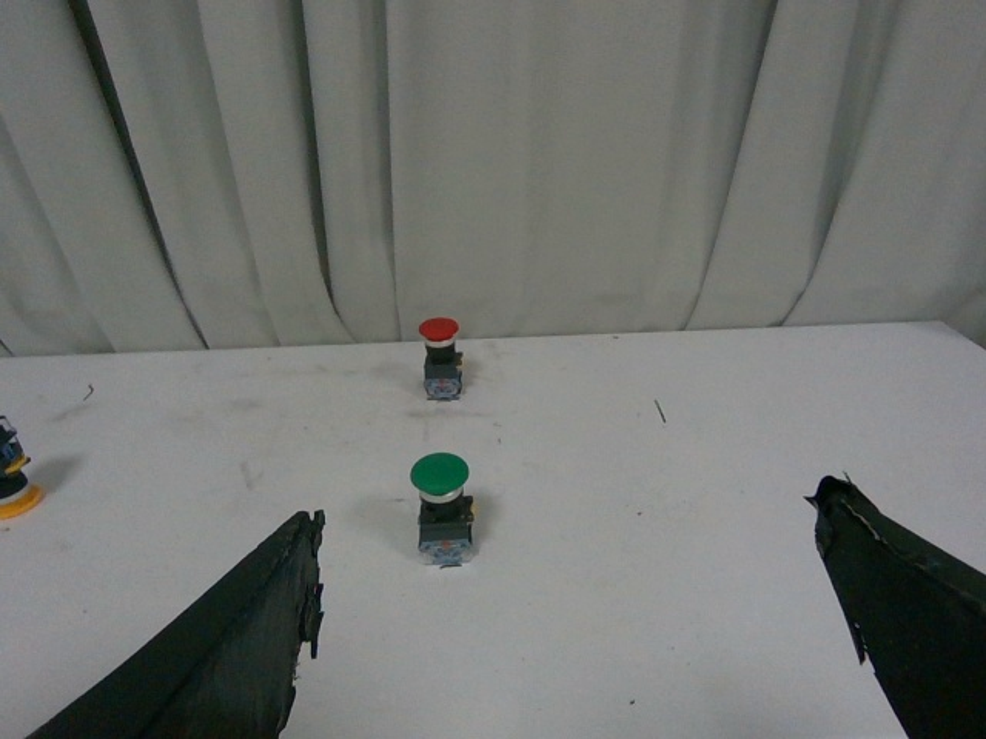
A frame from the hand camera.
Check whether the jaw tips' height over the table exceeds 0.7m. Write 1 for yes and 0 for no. 0.
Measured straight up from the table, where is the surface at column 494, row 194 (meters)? 0.175m.
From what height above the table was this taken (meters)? 0.335m.
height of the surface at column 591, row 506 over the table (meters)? 0.000m.
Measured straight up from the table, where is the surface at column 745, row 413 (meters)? 0.000m.
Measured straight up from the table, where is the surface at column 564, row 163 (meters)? 0.203m.
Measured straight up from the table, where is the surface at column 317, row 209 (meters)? 0.165m.
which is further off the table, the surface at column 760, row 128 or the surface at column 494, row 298 The surface at column 760, row 128.
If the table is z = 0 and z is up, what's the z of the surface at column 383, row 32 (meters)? 0.320m.
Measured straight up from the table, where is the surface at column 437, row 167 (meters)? 0.205m.
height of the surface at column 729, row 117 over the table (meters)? 0.240m.
